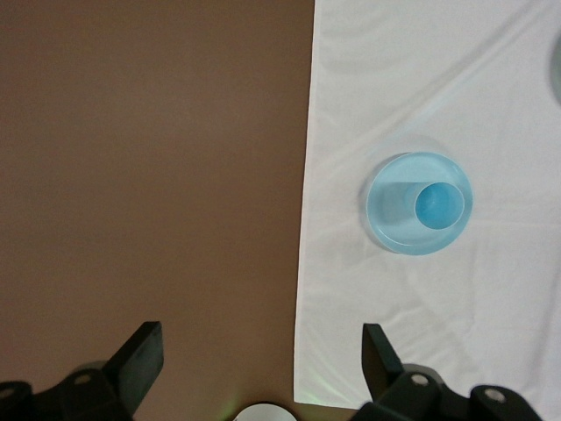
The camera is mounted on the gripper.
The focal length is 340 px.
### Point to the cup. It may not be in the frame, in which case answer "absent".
(438,206)

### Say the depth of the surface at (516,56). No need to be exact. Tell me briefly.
22 inches or so.

